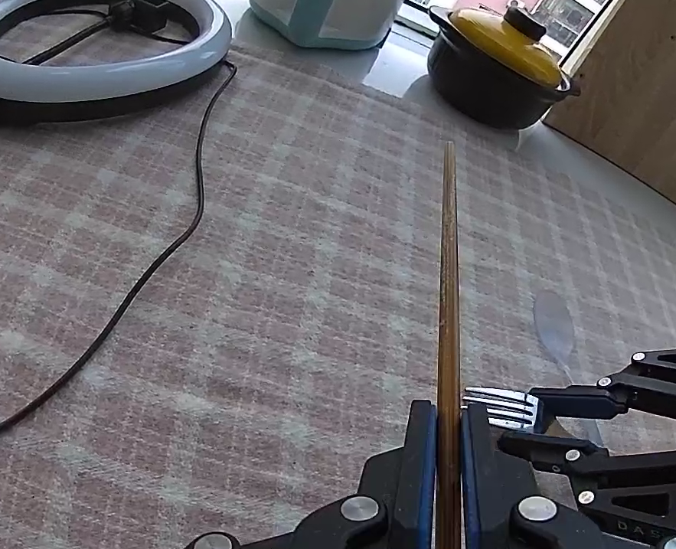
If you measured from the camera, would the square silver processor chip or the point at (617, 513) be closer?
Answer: I can't spot any square silver processor chip.
Farther one, the point at (360, 53) or the point at (263, 535)?
Answer: The point at (360, 53).
